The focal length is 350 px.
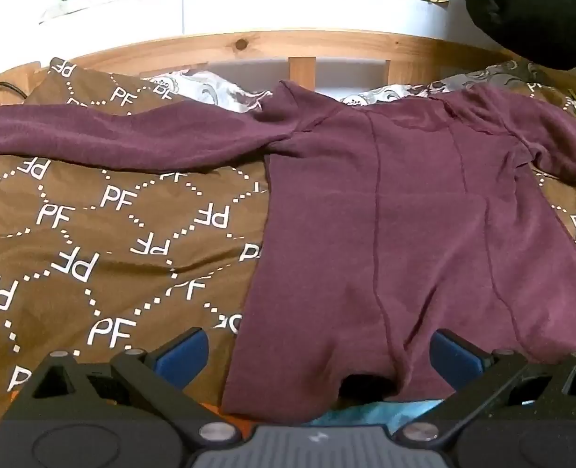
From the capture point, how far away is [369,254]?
315mm

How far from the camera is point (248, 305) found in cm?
27.2

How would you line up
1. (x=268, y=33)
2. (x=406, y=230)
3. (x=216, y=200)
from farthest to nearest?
(x=268, y=33), (x=216, y=200), (x=406, y=230)

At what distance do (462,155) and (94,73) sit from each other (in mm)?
524

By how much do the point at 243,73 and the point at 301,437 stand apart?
617 millimetres

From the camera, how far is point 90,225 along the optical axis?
0.290 meters

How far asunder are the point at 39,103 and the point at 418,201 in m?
0.464

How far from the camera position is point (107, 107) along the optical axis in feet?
1.268

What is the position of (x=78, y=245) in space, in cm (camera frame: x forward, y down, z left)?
(26.2, 0.8, 18.3)

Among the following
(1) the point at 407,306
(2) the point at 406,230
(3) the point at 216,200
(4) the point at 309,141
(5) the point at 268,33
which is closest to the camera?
(1) the point at 407,306

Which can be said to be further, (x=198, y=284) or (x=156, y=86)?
(x=156, y=86)

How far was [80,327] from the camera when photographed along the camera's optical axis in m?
0.224

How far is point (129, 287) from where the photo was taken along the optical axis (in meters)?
0.269

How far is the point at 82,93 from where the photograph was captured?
1.215 ft

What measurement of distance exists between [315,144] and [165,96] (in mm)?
236

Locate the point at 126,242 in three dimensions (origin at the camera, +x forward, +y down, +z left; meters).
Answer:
(0.298, 0.007, 0.151)

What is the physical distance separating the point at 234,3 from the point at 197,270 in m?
0.516

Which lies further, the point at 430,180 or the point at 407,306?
the point at 430,180

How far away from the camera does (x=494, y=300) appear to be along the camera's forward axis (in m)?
0.266

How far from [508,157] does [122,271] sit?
48.2cm

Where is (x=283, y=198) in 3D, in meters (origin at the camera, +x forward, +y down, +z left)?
(0.370, -0.038, 0.005)

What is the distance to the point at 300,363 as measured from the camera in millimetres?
233

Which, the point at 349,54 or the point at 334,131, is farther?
the point at 349,54
